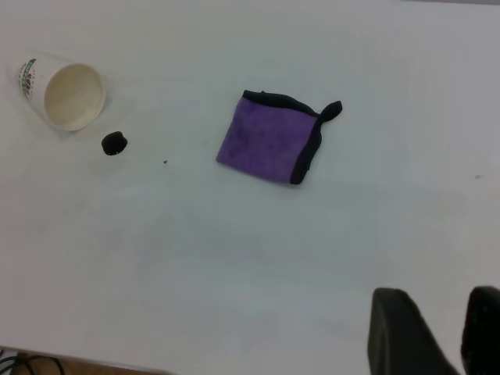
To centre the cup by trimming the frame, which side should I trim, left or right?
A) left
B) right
B
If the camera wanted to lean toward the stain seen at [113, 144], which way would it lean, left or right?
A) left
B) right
A
